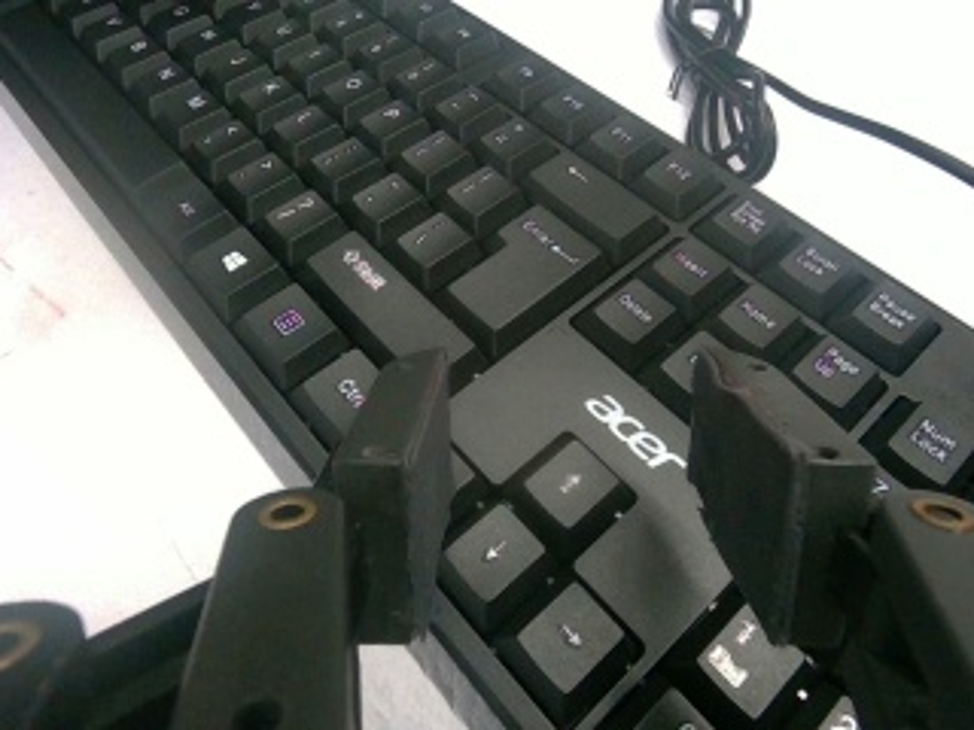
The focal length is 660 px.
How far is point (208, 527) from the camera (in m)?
0.137
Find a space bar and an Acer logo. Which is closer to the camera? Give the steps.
Space bar: pixel (126, 147), depth ≈ 17.7 cm
Acer logo: pixel (607, 409), depth ≈ 13.5 cm
Compare the depths: 13.5 < 17.7
Closer: Acer logo
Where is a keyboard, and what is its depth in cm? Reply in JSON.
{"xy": [381, 193], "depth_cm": 16.3}
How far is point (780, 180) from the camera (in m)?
0.200
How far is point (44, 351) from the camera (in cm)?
16.2
